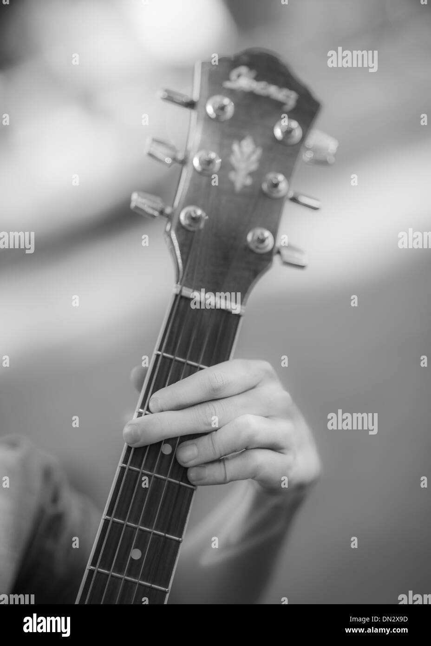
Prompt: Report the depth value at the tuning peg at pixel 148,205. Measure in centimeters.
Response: Depth: 47.2 centimeters.

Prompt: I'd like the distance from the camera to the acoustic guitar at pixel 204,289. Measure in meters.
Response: The acoustic guitar at pixel 204,289 sits about 0.484 meters away.

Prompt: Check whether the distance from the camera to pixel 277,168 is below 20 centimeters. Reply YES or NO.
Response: NO.

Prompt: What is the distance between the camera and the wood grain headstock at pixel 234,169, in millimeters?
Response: The wood grain headstock at pixel 234,169 sits about 487 millimeters away.

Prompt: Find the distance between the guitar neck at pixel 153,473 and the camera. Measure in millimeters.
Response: The camera is 471 millimeters from the guitar neck at pixel 153,473.

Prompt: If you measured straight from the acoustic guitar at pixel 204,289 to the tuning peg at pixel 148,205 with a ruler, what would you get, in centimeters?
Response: They're about 6.0 centimeters apart.

